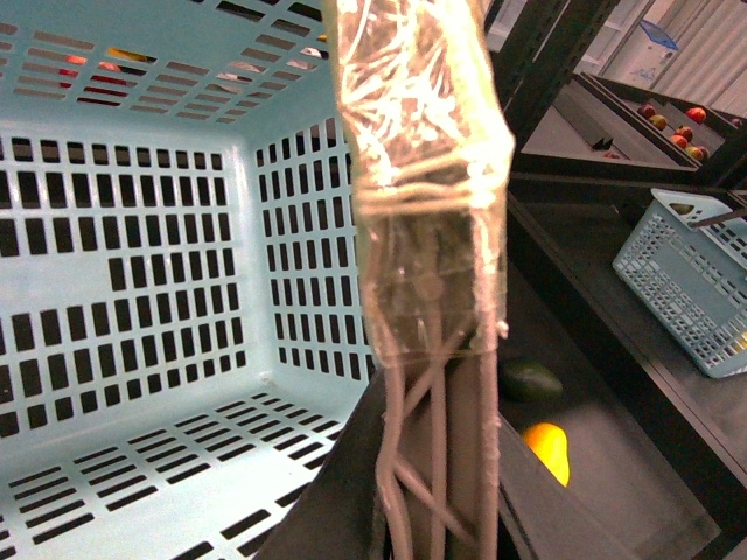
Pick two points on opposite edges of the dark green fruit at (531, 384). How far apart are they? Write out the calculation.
Actual size ≈ 5.9 cm
Edges: (531, 359), (531, 400)
Apparent size = 400 - 359 = 41 px
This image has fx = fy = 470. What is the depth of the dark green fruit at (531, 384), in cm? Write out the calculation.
Depth = focal length × actual size / apparent size = 470 × 5.9 / 41 = 67.6 cm
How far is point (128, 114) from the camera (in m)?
0.292
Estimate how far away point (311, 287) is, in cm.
32.4
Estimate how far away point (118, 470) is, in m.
0.268
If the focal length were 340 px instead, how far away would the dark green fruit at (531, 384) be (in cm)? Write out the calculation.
Depth = focal length × actual size / apparent size = 340 × 5.9 / 41 = 48.9 cm
